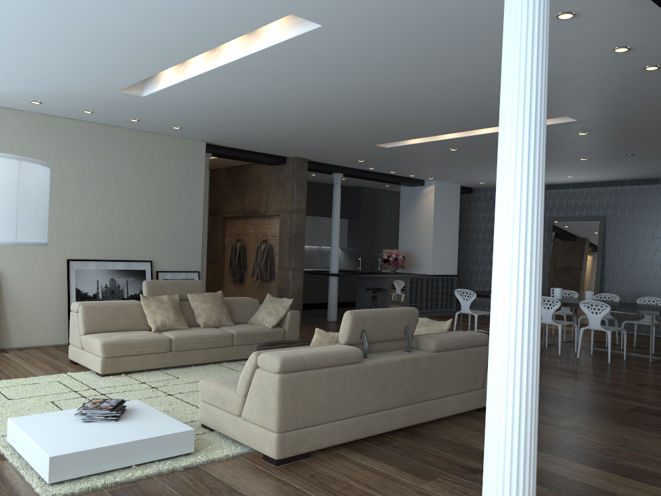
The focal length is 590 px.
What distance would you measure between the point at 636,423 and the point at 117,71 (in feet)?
18.5

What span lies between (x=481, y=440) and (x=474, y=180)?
29.4 ft

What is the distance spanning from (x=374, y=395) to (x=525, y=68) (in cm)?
284

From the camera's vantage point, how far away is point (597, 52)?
15.0 ft

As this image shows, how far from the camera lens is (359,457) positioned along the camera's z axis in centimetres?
398

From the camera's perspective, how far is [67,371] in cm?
621

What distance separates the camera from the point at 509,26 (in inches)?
82.3

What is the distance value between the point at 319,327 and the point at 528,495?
8609 millimetres

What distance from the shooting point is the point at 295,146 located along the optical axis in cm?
925

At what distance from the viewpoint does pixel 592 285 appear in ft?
39.2

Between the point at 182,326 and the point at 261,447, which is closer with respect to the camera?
the point at 261,447

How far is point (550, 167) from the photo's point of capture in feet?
34.3

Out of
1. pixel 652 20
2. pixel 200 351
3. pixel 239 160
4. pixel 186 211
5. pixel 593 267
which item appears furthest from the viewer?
pixel 593 267

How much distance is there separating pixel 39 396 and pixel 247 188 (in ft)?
22.4

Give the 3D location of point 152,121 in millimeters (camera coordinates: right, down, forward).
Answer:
(-2355, -1669, 7779)

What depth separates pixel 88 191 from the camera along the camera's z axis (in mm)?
7969

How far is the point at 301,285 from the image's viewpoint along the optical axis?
10.5 m

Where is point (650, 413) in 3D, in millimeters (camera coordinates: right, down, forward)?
(2954, 1523, 5463)

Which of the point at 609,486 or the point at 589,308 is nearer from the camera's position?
the point at 609,486

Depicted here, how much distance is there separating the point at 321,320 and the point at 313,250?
3.32 metres

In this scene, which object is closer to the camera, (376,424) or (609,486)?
(609,486)

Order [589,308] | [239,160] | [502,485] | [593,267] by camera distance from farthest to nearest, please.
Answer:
[593,267], [239,160], [589,308], [502,485]

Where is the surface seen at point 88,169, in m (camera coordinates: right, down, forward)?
(-3.27, -1.06, 7.96)
